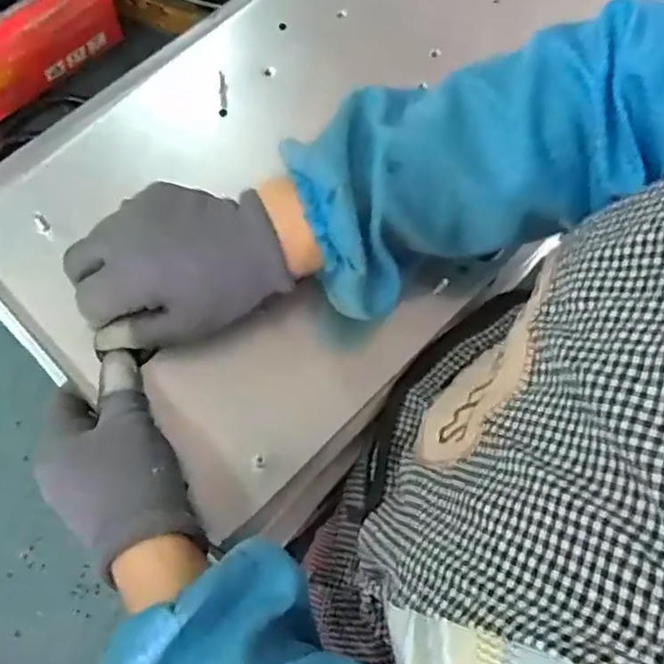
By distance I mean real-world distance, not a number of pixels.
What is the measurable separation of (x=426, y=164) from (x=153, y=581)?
24.3 centimetres

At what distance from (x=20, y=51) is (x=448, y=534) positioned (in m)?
0.46

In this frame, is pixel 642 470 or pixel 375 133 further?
pixel 375 133

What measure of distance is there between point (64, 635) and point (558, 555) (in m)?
0.38

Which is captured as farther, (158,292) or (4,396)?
(4,396)

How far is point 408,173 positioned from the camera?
35.0cm

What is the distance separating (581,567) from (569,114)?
0.772ft

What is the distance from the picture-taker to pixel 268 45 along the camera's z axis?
0.46 meters

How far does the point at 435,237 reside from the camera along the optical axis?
37.7 cm

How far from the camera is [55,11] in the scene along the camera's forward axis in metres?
0.48

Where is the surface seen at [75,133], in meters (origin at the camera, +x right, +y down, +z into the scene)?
(-0.174, -0.135, 0.432)

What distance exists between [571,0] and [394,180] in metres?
0.27

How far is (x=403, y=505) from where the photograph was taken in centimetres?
30.0

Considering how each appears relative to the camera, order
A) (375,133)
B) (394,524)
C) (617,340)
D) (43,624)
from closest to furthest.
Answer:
(617,340)
(394,524)
(375,133)
(43,624)

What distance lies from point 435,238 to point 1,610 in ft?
1.27

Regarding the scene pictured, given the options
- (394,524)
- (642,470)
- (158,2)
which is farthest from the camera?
(158,2)

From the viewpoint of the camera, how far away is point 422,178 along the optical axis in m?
0.35

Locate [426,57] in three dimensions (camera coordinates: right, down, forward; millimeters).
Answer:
(67, -200, 486)

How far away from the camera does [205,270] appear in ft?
1.14

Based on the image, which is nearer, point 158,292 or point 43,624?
point 158,292

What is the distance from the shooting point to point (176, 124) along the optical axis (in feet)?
1.47

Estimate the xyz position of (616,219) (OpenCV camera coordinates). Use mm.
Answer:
(110, -45, 275)

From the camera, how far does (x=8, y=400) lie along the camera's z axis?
0.49 metres
